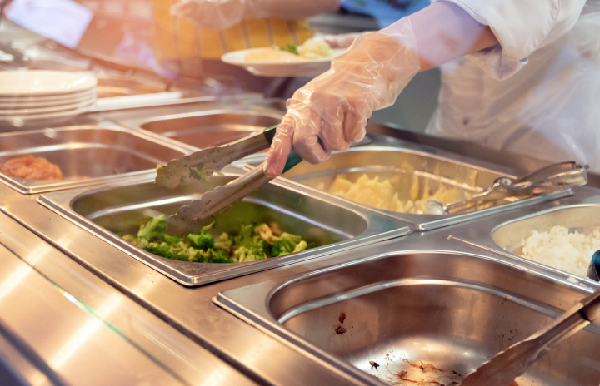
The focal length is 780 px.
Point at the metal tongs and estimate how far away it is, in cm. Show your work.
Pixel: (517, 188)
Edge pixels: (427, 211), (584, 170)
Size in pixels = √((584 − 427)² + (211 − 170)²) = 162 px
True size ≈ 19.5 cm
Distance from the camera = focal length × true size / size in pixels = 780 × 19.5 / 162 = 93.9 cm
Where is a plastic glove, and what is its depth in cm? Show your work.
Pixel: (345, 96)
Edge pixels: (265, 172), (413, 34)
Size in pixels = √((413 − 265)² + (172 − 34)²) = 202 px
True size ≈ 21.5 cm
Distance from the camera = focal length × true size / size in pixels = 780 × 21.5 / 202 = 83.0 cm
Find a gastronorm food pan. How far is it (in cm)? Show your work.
Pixel: (252, 209)
Edge pixels: (39, 199), (409, 231)
Size in pixels = √((409 − 39)² + (231 − 199)²) = 371 px
True size ≈ 42.5 cm
Distance from the camera = focal length × true size / size in pixels = 780 × 42.5 / 371 = 89.4 cm
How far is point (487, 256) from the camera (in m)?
0.752
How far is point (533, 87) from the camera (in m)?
1.119
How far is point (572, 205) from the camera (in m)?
0.899
